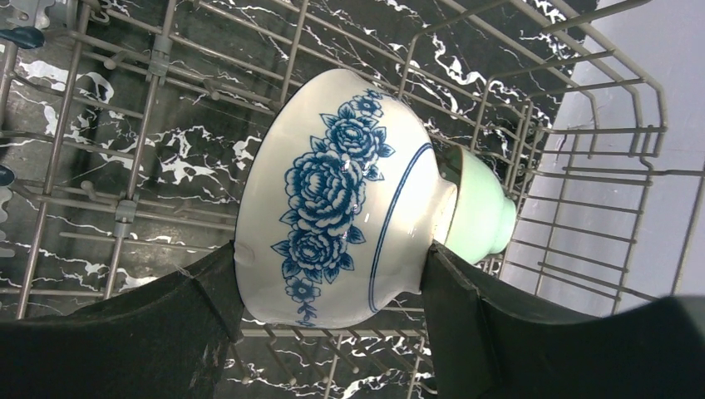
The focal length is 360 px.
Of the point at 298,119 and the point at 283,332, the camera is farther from the point at 283,332.
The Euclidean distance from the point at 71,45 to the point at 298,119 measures 23.0 cm.
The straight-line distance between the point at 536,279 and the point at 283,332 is 30.3 cm.
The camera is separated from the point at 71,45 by 24.5 cm.
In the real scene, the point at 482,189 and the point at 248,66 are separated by 20.5 cm, point to point.
